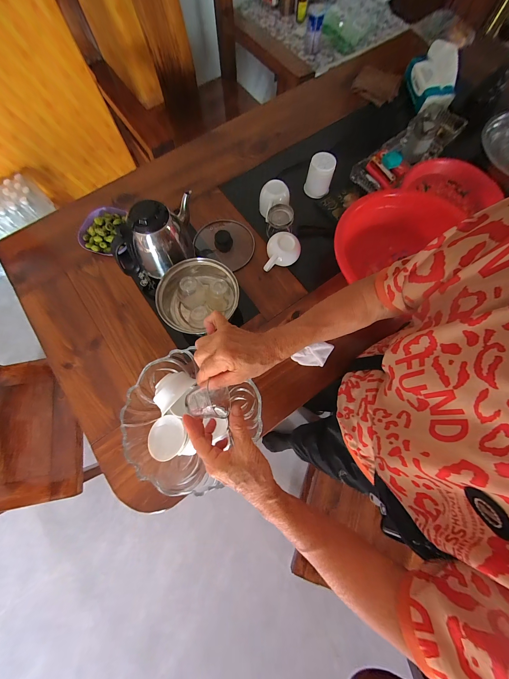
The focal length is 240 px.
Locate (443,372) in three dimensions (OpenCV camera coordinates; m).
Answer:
(0.183, 0.031, 0.237)

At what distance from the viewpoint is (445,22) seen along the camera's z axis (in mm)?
782

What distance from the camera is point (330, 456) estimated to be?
1.870ft

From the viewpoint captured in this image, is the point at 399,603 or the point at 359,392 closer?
the point at 399,603

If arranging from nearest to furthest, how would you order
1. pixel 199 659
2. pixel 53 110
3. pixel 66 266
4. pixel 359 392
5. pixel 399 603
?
1. pixel 399 603
2. pixel 359 392
3. pixel 66 266
4. pixel 199 659
5. pixel 53 110

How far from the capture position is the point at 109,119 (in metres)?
1.16

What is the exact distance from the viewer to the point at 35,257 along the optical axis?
593mm

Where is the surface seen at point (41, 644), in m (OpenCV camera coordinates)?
(-0.835, 1.193, 0.957)

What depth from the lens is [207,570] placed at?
1.03 meters

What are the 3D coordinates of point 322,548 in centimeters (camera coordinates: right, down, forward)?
(7.3, 22.4, 26.5)

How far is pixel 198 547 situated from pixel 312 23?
2.27m

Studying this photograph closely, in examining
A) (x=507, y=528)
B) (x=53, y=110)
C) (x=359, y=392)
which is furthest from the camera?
(x=53, y=110)

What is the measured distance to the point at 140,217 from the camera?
45.1 cm

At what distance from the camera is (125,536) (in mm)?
1056

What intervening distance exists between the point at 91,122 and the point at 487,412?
171.6 centimetres

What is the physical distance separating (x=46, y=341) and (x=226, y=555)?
112.8 cm

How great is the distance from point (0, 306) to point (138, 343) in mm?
1537

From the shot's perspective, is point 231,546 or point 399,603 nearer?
point 399,603

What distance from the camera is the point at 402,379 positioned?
0.958 ft

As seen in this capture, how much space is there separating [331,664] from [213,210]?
5.264ft

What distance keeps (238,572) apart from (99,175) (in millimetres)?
2054

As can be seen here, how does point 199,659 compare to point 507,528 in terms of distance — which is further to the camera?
point 199,659

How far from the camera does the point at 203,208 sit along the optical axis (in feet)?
2.05
